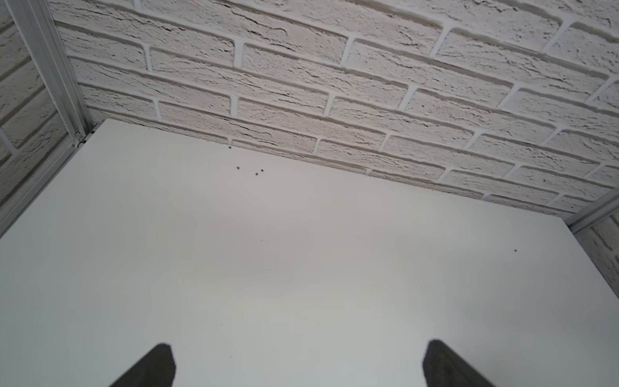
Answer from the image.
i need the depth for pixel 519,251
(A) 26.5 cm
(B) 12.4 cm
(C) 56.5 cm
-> C
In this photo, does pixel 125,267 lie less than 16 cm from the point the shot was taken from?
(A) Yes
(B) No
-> B
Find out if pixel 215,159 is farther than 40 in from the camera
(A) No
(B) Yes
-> A
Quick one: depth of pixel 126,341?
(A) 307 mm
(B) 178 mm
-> A
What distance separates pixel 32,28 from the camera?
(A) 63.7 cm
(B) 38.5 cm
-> B
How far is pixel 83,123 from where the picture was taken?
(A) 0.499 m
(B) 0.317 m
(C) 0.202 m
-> A
